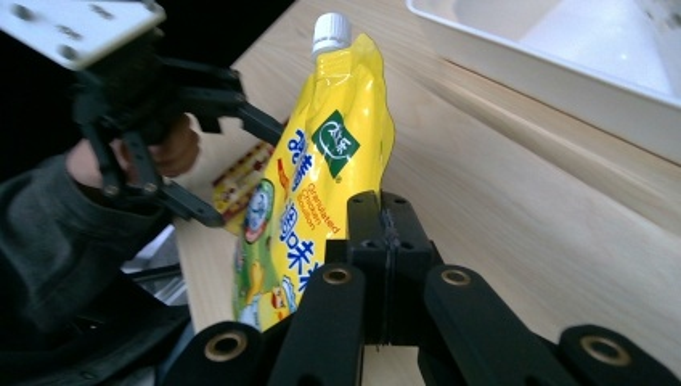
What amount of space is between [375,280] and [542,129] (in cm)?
17.8

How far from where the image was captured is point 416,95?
0.28 metres

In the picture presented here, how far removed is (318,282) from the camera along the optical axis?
0.223 feet

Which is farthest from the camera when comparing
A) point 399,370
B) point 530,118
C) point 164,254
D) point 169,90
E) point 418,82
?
point 164,254

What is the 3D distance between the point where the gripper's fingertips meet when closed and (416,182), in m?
0.13

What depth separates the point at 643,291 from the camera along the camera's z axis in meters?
0.14

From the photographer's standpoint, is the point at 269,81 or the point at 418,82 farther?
the point at 269,81

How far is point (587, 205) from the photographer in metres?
0.17

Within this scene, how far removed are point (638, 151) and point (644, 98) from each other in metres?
0.05

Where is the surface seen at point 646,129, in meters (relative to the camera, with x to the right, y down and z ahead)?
(0.136, -0.028, 0.154)

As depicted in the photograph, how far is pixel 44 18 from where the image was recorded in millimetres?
198

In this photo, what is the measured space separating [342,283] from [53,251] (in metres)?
0.40

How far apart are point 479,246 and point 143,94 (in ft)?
0.80

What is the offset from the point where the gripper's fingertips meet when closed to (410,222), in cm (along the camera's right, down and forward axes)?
(0.9, 0.1, -2.3)

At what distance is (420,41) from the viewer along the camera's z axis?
306 mm

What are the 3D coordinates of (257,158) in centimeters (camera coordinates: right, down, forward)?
(-7.2, -3.0, 30.6)

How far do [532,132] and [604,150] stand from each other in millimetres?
38

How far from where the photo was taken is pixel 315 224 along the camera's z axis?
14.2 centimetres

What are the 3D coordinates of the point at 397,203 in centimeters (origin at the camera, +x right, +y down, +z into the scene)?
(1.7, 0.3, 10.7)

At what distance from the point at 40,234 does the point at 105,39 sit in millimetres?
244

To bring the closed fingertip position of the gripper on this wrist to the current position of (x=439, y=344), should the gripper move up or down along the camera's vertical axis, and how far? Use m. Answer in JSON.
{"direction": "down", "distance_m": 0.022}

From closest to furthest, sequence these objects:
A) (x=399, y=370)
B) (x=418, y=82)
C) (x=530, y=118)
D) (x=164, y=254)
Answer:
1. (x=399, y=370)
2. (x=530, y=118)
3. (x=418, y=82)
4. (x=164, y=254)

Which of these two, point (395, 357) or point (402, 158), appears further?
point (402, 158)

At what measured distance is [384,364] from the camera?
0.613ft

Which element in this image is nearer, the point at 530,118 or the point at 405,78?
the point at 530,118

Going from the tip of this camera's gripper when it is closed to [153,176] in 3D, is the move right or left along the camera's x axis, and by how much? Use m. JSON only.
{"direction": "left", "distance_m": 0.128}

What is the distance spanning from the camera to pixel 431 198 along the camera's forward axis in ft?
0.73
